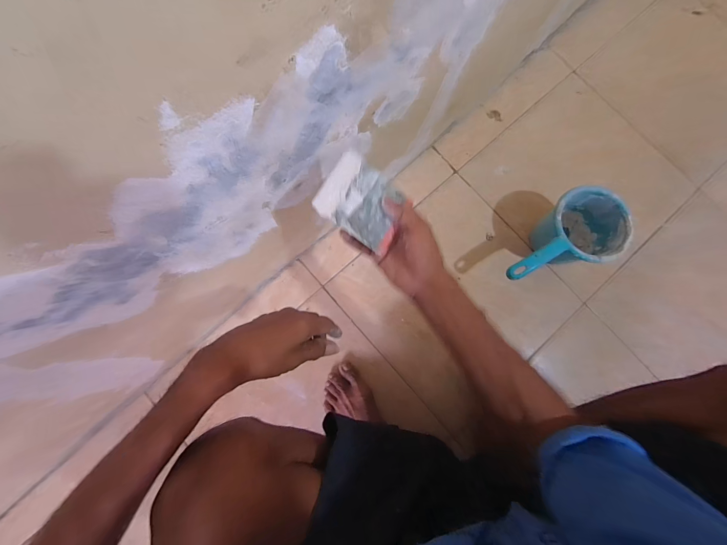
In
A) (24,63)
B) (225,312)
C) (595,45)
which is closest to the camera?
(24,63)

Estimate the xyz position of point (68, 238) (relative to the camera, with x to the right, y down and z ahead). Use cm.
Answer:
(-22.3, -2.6, 23.6)

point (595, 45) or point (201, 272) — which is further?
point (595, 45)

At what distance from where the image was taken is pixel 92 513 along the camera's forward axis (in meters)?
0.224

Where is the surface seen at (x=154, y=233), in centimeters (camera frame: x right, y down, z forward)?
(-20.1, -3.8, 30.0)

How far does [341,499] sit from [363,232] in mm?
301

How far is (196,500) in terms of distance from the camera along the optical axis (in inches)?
8.93

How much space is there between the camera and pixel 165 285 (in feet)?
1.263

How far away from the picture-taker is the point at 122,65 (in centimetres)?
17.6

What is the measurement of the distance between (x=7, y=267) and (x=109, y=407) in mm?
409

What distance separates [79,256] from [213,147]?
14.0 centimetres

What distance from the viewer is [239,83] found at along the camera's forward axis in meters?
0.238

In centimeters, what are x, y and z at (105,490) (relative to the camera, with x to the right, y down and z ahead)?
(-19.0, 16.1, 23.0)

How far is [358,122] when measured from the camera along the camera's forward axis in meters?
0.414

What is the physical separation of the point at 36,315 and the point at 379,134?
44.9 cm

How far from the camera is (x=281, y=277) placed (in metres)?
0.660

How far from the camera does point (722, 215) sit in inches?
28.29

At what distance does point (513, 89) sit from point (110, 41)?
0.814m

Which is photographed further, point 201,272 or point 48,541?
point 201,272

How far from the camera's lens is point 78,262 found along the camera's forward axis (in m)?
0.259

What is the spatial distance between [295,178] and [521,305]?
0.539 m

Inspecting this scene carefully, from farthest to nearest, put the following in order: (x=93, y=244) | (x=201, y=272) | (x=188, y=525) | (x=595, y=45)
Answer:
(x=595, y=45)
(x=201, y=272)
(x=93, y=244)
(x=188, y=525)

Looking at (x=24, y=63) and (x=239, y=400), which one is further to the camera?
(x=239, y=400)
